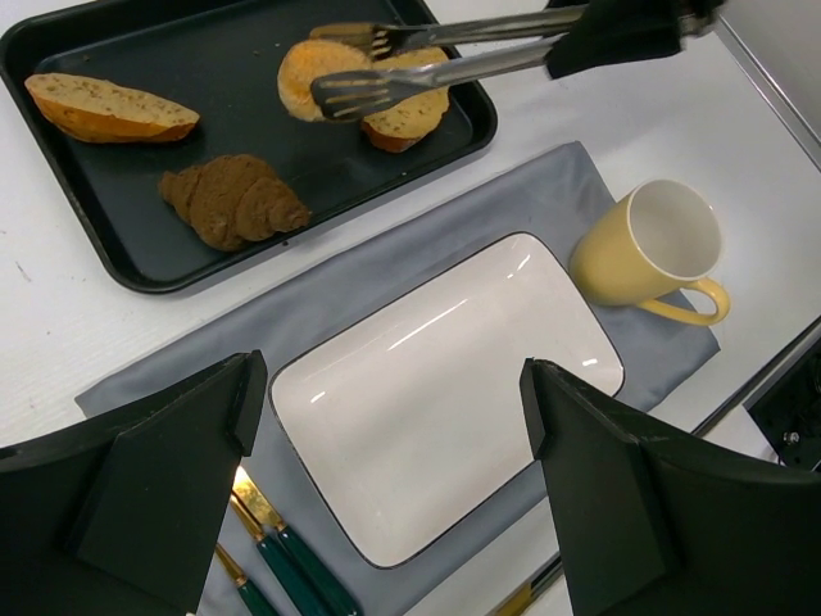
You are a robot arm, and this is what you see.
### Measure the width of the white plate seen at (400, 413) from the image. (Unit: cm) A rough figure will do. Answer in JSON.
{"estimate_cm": 15}

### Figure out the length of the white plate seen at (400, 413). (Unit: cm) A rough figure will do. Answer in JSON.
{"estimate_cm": 25}

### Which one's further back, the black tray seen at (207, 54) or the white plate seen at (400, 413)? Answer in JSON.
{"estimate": "black tray"}

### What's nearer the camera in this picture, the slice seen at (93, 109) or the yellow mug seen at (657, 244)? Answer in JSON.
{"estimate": "slice"}

